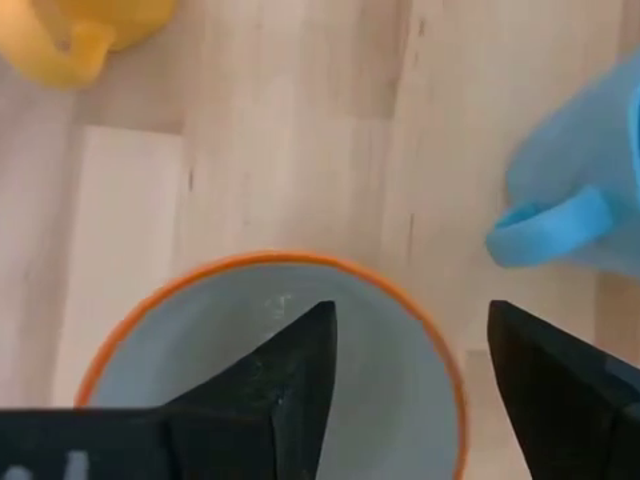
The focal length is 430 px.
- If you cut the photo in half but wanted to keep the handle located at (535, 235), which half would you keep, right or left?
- Right
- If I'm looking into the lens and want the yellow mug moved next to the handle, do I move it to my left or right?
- Left
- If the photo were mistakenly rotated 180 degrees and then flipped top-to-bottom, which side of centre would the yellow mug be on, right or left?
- Right
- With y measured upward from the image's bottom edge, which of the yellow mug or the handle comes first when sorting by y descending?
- The yellow mug
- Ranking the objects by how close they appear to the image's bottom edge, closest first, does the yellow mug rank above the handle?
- No
